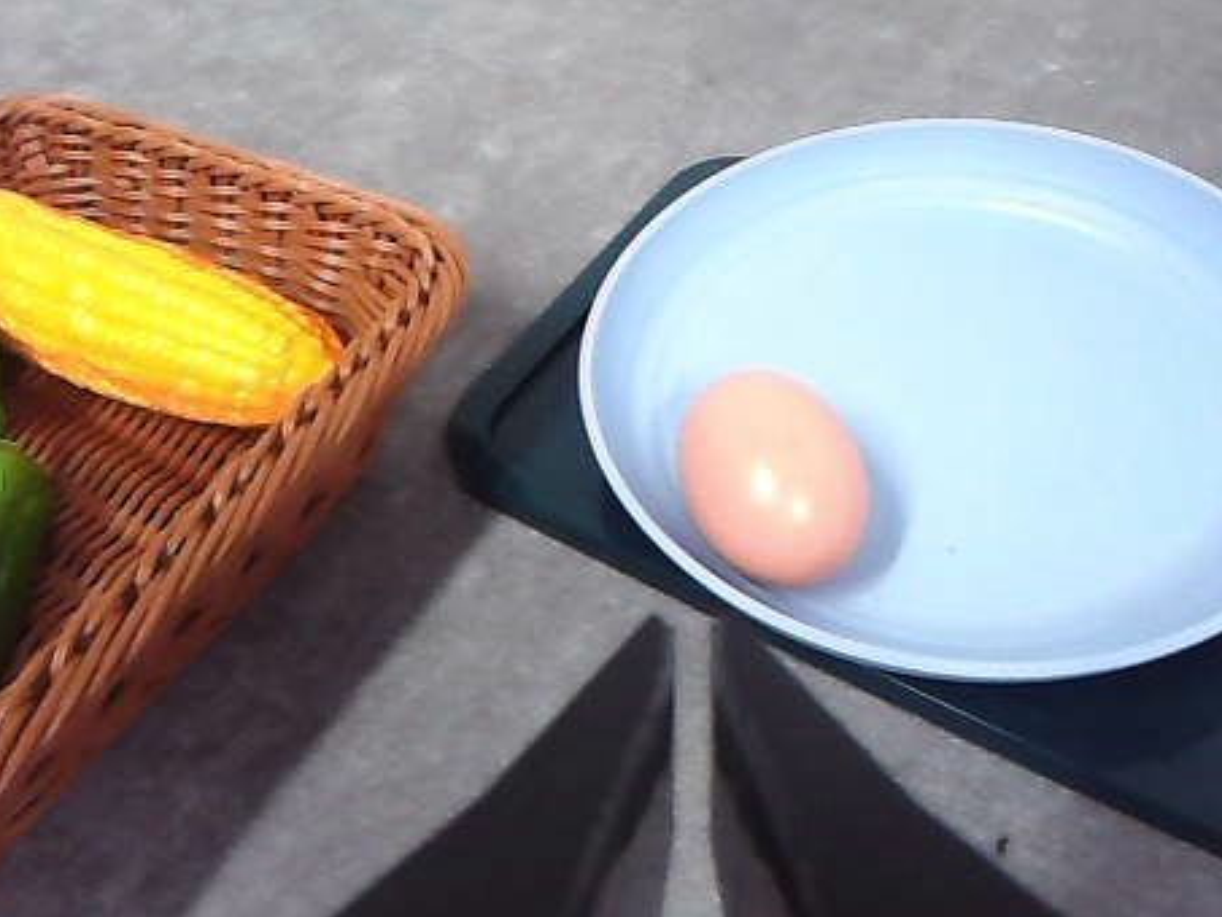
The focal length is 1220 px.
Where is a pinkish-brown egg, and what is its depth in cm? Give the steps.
Position in the image: (767, 462)
Edges: (695, 399), (851, 556)
Span in pixels = √((851 − 695)² + (556 − 399)²) = 221 px
Physical span ≈ 5.3 cm
Distance from the camera = focal length × physical span / span in pixels = 1220 × 5.3 / 221 = 29.3 cm
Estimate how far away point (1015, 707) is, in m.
0.28
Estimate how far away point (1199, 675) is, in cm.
28.1
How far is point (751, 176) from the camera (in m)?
0.38
